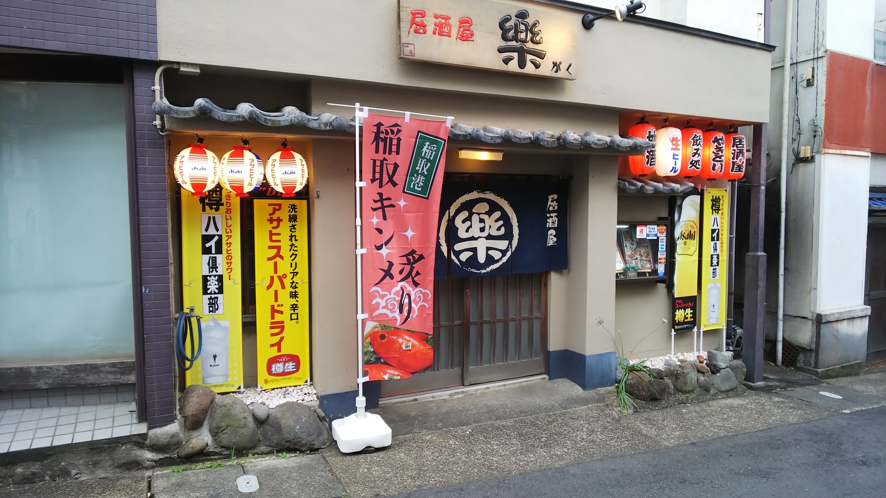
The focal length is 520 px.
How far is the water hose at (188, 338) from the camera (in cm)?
320.0
